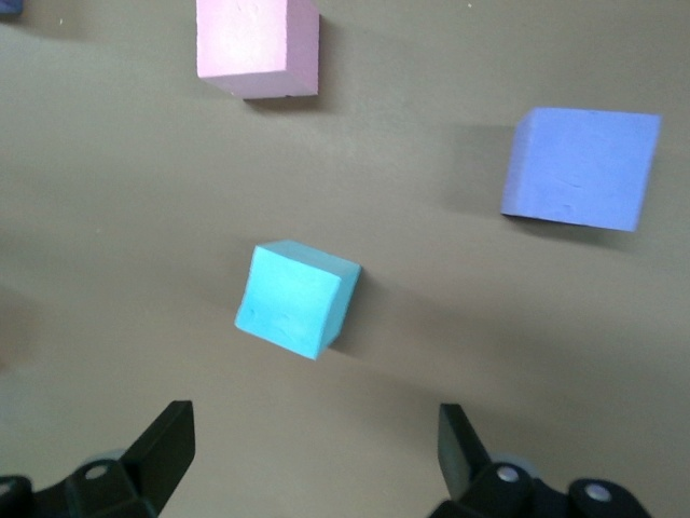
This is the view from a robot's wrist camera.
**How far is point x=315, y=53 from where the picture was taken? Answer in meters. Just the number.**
0.309

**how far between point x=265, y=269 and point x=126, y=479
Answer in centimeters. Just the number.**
18.1

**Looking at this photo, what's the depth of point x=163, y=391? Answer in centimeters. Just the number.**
38.6

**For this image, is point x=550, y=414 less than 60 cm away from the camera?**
Yes.

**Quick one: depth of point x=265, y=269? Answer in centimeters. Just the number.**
28.0

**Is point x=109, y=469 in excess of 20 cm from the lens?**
No.

